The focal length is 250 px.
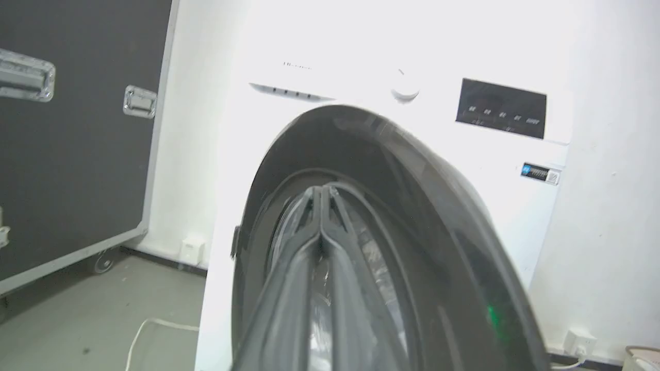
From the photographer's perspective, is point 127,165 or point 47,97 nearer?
point 47,97

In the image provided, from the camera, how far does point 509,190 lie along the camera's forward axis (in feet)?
1.409

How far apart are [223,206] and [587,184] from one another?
122.3cm

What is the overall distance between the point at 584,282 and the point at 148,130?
74.13 inches

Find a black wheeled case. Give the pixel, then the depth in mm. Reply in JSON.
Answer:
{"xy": [78, 154], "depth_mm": 780}

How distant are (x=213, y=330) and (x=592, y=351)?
1.467m

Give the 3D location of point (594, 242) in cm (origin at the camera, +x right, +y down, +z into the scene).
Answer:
(103.9, 24.7, 92.8)

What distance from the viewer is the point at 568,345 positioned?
96.5 centimetres

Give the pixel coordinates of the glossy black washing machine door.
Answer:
(439, 217)

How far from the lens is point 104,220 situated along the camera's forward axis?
0.934m

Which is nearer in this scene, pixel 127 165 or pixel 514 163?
pixel 514 163

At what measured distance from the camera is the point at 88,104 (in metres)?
0.770

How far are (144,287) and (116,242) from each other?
0.224 m

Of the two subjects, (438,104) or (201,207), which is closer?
(438,104)

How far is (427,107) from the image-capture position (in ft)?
1.301

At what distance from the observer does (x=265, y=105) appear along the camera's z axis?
46.0cm

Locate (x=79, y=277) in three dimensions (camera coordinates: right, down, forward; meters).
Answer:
(-0.975, 0.384, 0.940)

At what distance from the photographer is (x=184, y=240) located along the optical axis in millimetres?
1128

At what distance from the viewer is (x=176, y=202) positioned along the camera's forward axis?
112.4cm
